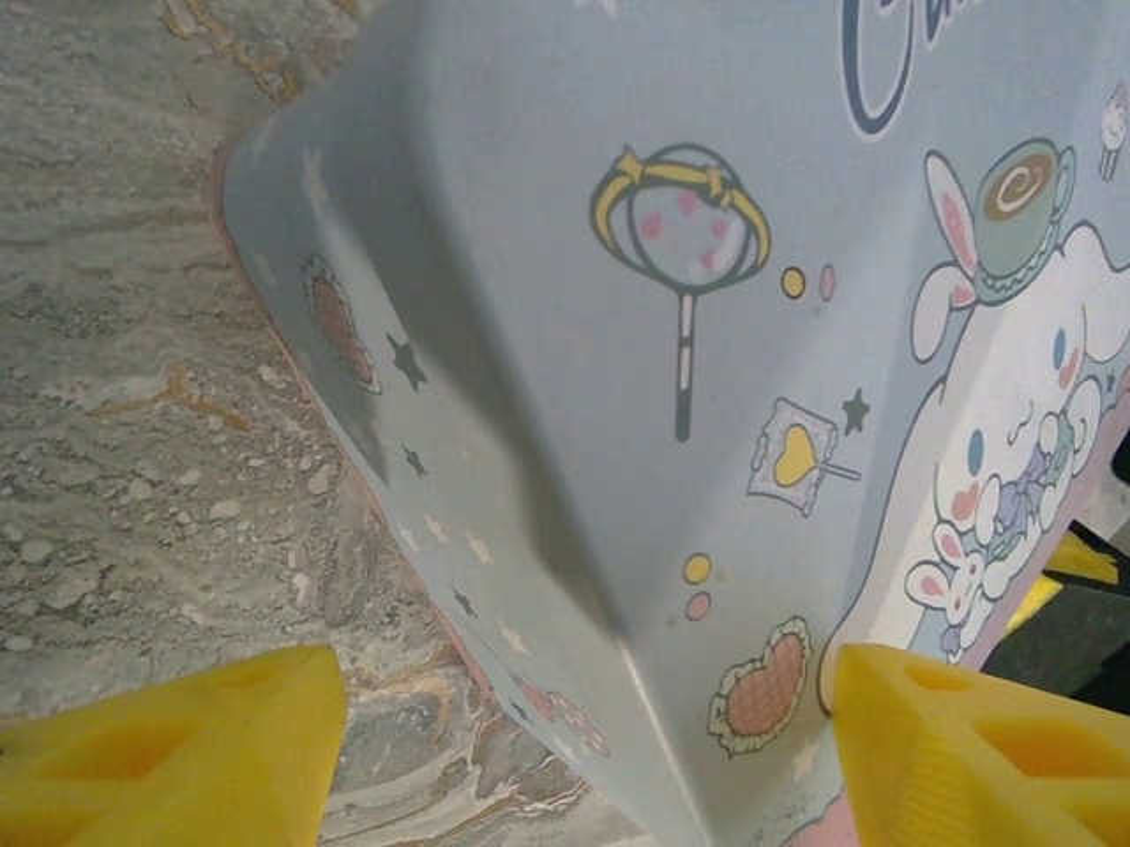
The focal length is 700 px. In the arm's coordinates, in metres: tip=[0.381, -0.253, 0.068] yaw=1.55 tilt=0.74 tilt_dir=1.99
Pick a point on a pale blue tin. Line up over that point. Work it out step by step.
Pale blue tin: at (583, 352)
Spot straight below the gripper: (583, 685)
Offset right in the image ≈ -0.018 m
Offset up in the image ≈ 0.047 m
Image right, in the arm's axes = (cos(yaw), sin(yaw)) = (cos(1.55), sin(1.55)) = (0.021, 1.000)
Image up, in the arm's axes = (-sin(yaw), cos(yaw)) = (-1.000, 0.021)
Move = offset right · image right + offset up · image up = -0.018 · (0.021, 1.000) + 0.047 · (-1.000, 0.021) = (-0.047, -0.017) m
Goal = tip + move = (0.381, -0.253) + (-0.047, -0.017) = (0.334, -0.270) m
Distance to move = √((-0.047)² + (-0.017)²) = 0.050 m
Lined up before the move (within 0.02 m)? 0.050 ≥ 0.02, so no
